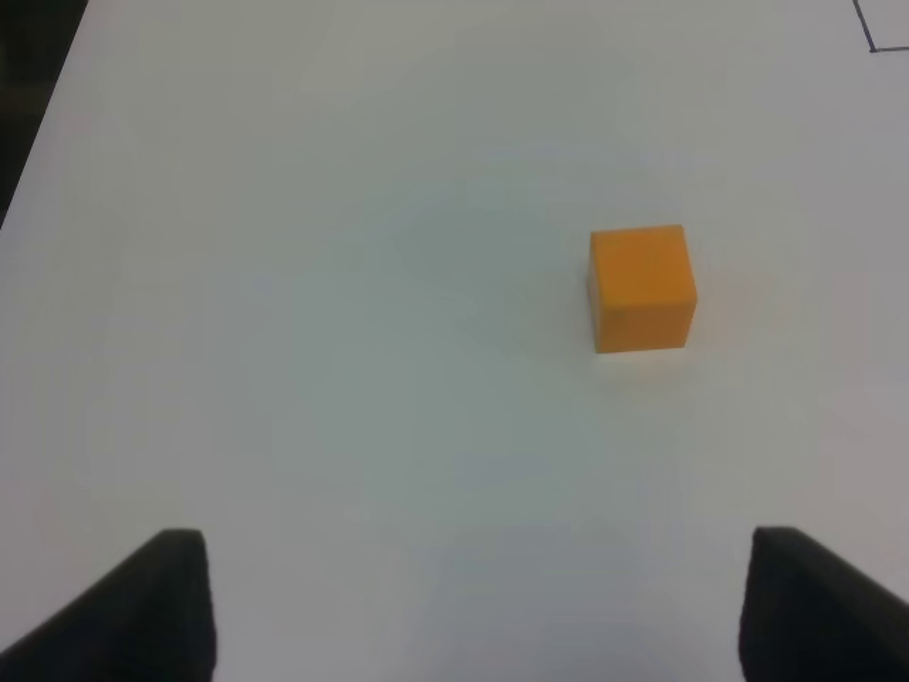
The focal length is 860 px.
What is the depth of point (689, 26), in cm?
49.8
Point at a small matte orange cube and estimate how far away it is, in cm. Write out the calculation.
Pixel: (642, 280)
Edges: (637, 229), (648, 348)
Size in pixels = sqrt((648 - 637)**2 + (348 - 229)**2) = 120 px
Actual size ~ 5.3 cm
Depth = focal length * actual size / size in pixels = 860 * 5.3 / 120 = 38.0 cm
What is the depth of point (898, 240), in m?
0.412
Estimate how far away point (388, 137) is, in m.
0.475
